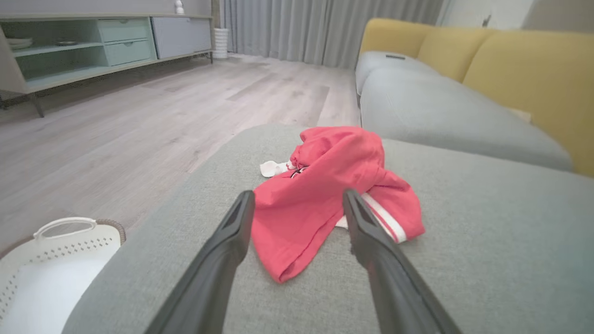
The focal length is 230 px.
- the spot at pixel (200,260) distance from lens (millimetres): 68
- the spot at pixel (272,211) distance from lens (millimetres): 233
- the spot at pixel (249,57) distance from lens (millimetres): 3451
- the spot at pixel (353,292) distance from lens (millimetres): 197
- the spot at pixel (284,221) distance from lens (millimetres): 234
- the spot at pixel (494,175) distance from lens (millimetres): 369
